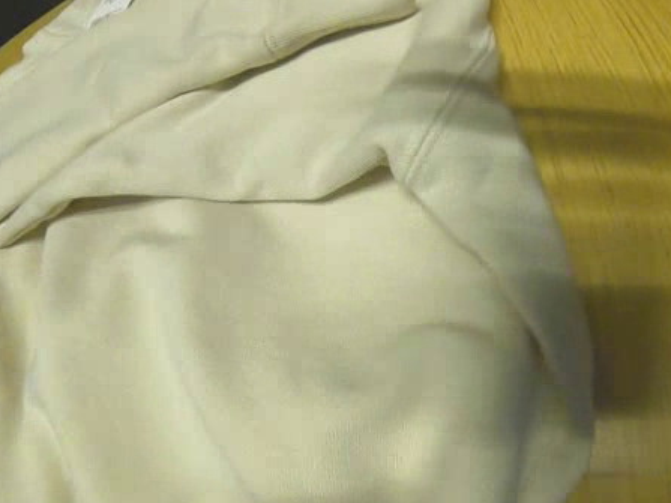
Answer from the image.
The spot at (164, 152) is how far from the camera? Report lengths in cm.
17.6
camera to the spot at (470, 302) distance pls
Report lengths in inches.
4.9
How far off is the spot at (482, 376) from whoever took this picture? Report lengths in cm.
11.1
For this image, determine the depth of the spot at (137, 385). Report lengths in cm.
15.1
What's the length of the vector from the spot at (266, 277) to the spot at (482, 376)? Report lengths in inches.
3.0
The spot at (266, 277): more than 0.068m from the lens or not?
yes
